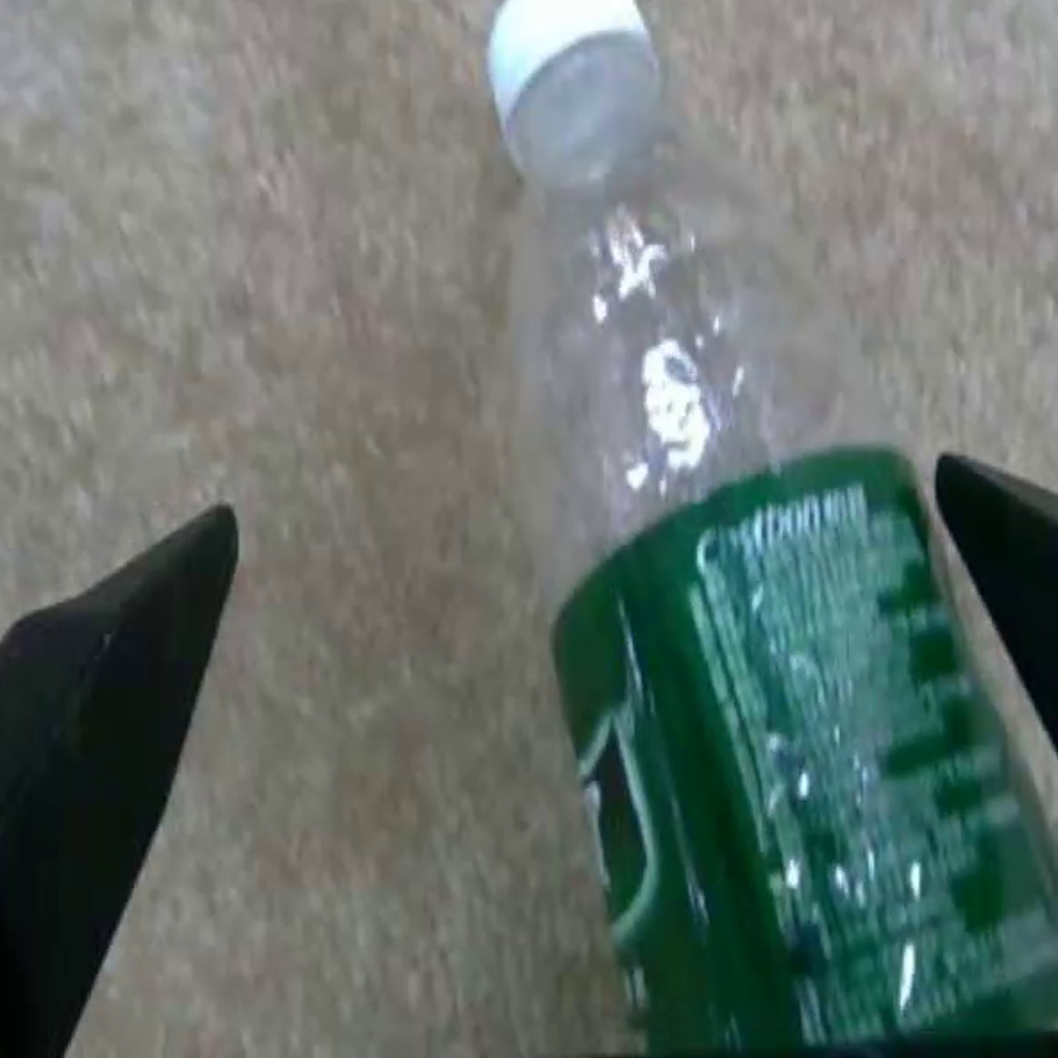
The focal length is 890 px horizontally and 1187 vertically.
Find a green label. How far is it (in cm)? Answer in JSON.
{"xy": [826, 860], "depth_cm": 9.5}
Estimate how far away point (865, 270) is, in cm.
19.1
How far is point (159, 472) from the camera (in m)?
0.17
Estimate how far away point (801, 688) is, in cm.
10.1
